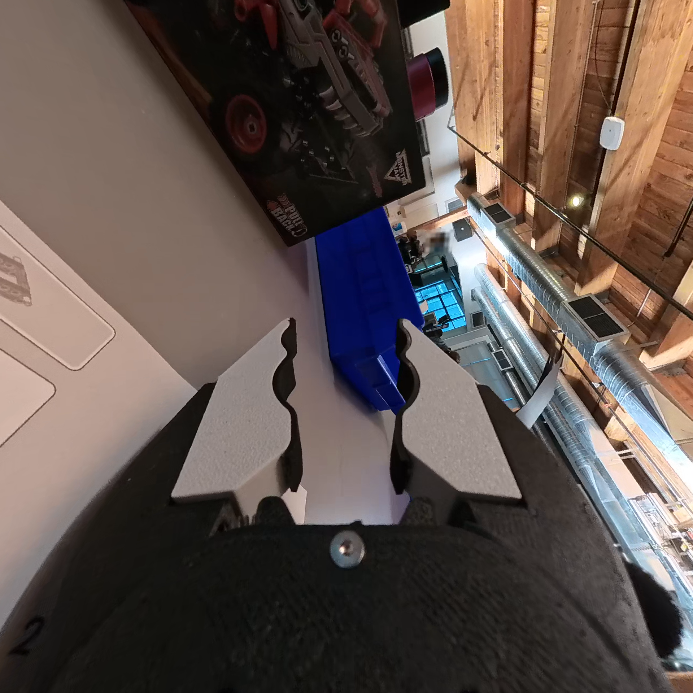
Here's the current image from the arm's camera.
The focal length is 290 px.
**Question:** camera to point column 608, row 252 distance pls
Answer in a sentence.
**Answer:** Seen from the camera, point column 608, row 252 lies at a depth of 9.6 feet.

**Question:** Where along the depth axis is point column 658, row 205, counting from the camera? Answer in a sentence.
**Answer:** Judging by eye, point column 658, row 205 is 9.6 feet from the camera.

**Question:** Out of the blue bin at pixel column 367, row 300 and point column 298, row 592, which one is the farther away? Answer in a sentence.
**Answer:** Looking at the blue bin at pixel column 367, row 300 and point column 298, row 592, the one further back is the blue bin at pixel column 367, row 300.

**Question:** i need the depth for point column 497, row 57
Answer in a sentence.
**Answer:** The camera depth at point column 497, row 57 is 15.8 feet.

**Question:** Compute the depth of point column 601, row 497 in camera coordinates. Answer in a sentence.
**Answer:** Along the camera's viewing axis, point column 601, row 497 is 14.5 feet out.

**Question:** Find the depth of point column 297, row 504. Answer in a sentence.
**Answer:** Point column 297, row 504 sits 0.5 feet from the camera.

